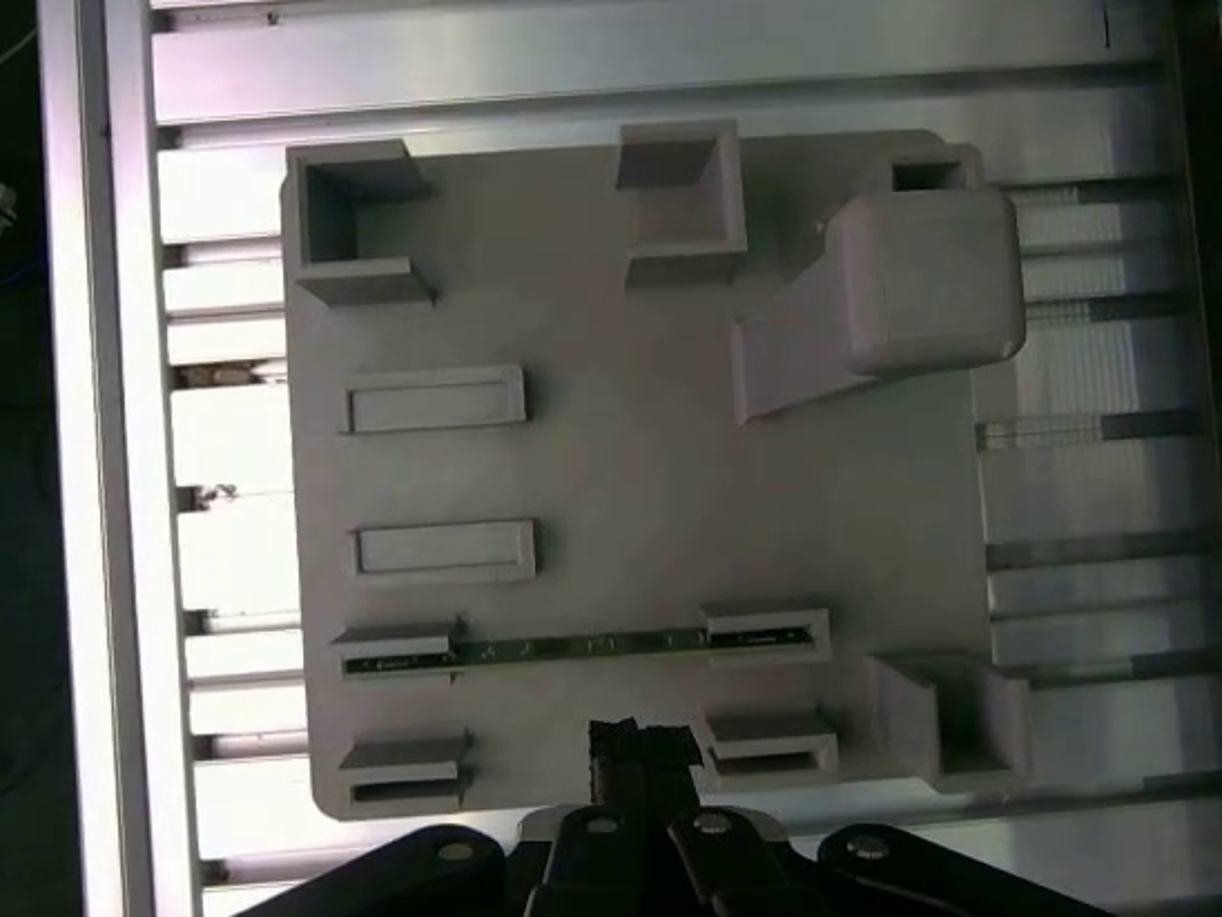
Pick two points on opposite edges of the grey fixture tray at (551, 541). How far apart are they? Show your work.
Actual size ≈ 21.7 cm
Edges: (295, 483), (974, 447)
Size in pixels = √((974 - 295)² + (483 - 447)²) = 680 px
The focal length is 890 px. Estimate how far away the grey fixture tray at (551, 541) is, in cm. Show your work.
Depth = focal length · actual size / size in pixels = 890 · 21.7 / 680 = 28.4 cm
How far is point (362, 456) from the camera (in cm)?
27.8
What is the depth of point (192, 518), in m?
0.285
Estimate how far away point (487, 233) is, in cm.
28.2
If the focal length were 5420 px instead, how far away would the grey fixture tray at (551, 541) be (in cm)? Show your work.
Depth = focal length · actual size / size in pixels = 5420 · 21.7 / 680 = 173.0 cm
